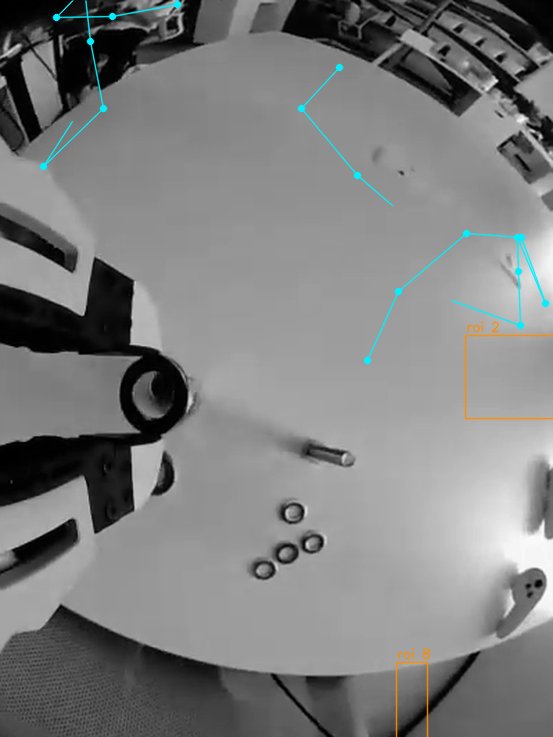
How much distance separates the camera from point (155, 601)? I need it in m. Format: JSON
{"estimate_m": 0.160}
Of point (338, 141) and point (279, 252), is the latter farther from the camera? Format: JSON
{"estimate": false}
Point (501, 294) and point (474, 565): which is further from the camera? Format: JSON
{"estimate": "point (501, 294)"}
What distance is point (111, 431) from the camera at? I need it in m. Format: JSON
{"estimate_m": 0.180}
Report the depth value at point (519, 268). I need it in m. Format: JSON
{"estimate_m": 0.343}
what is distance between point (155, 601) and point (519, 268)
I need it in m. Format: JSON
{"estimate_m": 0.635}
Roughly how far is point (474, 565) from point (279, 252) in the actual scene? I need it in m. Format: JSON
{"estimate_m": 0.399}
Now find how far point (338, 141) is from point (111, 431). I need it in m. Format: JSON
{"estimate_m": 0.402}
